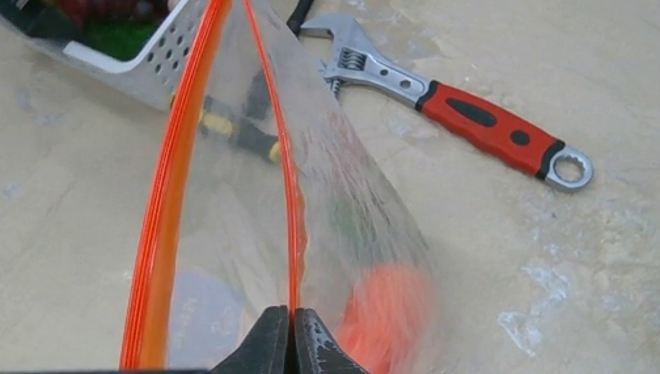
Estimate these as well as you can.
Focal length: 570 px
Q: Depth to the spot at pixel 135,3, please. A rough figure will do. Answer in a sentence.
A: The z-distance from the camera to the spot at pixel 135,3 is 461 mm.
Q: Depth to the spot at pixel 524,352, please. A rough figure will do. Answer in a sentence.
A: The z-distance from the camera to the spot at pixel 524,352 is 373 mm.
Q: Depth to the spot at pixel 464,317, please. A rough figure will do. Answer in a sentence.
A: The z-distance from the camera to the spot at pixel 464,317 is 386 mm.
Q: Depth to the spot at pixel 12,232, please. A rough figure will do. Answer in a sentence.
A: The z-distance from the camera to the spot at pixel 12,232 is 451 mm.
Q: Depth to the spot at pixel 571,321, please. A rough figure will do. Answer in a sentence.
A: The z-distance from the camera to the spot at pixel 571,321 is 378 mm.
